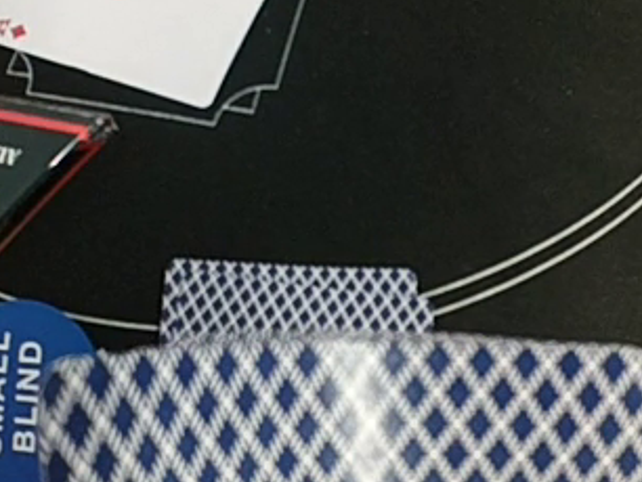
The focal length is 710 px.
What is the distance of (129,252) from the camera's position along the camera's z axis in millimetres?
177

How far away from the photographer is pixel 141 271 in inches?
6.91

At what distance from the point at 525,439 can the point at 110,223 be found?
14.2cm

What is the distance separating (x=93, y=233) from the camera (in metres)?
0.18

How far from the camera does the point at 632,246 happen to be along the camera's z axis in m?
0.17

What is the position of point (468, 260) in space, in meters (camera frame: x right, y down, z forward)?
(0.037, 0.005, 0.174)

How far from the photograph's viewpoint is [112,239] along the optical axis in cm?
17.8

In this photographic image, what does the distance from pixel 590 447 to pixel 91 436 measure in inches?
1.73

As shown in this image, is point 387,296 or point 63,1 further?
point 63,1

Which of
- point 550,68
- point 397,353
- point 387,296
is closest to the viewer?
point 397,353

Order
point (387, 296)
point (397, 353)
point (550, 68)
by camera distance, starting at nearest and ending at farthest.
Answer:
point (397, 353)
point (387, 296)
point (550, 68)

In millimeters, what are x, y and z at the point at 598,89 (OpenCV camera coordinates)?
(79, -44, 188)

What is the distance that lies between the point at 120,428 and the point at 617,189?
160 mm

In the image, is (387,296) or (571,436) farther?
(387,296)

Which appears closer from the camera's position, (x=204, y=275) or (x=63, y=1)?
(x=204, y=275)

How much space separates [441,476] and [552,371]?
14 millimetres

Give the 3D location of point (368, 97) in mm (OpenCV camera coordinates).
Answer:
(12, -39, 187)

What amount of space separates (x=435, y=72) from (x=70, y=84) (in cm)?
10.3

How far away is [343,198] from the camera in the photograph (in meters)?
0.18

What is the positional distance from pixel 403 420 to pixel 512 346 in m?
0.01

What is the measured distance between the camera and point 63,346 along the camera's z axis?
0.17 m

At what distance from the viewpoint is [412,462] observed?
0.06 m

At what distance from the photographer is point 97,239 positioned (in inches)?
7.01
